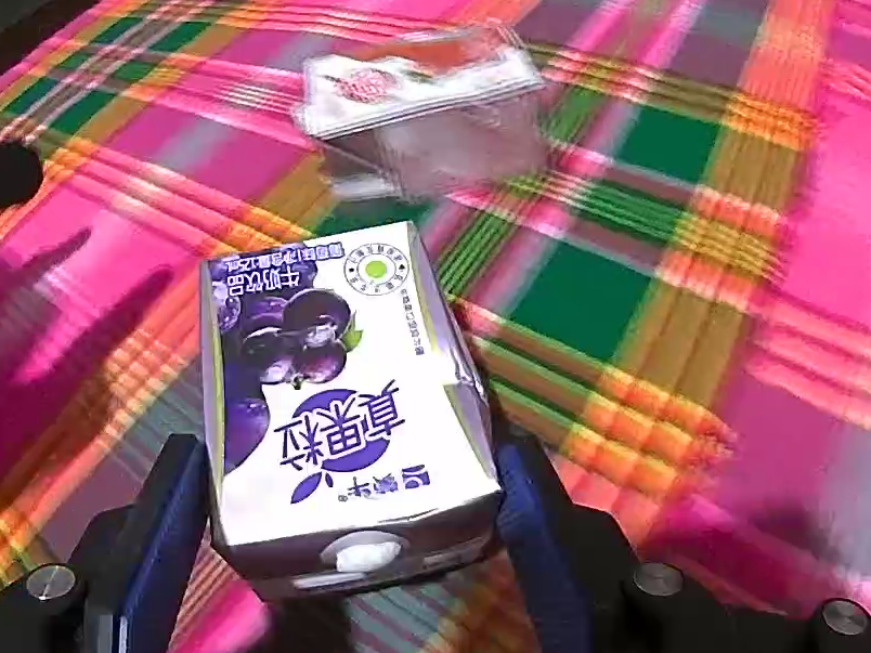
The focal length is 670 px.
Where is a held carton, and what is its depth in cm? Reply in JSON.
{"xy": [351, 407], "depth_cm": 12.4}
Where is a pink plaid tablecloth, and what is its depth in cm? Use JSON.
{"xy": [837, 251], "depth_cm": 15.8}
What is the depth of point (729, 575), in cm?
11.7
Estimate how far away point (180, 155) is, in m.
0.280
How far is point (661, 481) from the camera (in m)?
0.137
